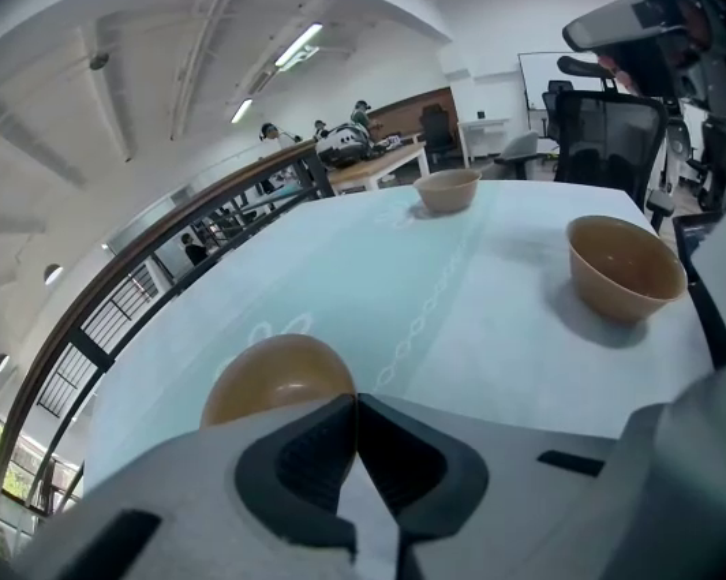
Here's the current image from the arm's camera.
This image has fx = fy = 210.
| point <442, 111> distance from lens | 2789 mm |
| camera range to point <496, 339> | 148 mm |
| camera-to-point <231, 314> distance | 313 mm |
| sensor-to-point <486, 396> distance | 120 mm |
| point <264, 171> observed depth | 756 mm |
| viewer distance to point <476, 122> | 2532 mm |
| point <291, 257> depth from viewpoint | 403 mm |
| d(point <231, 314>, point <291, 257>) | 163 mm |
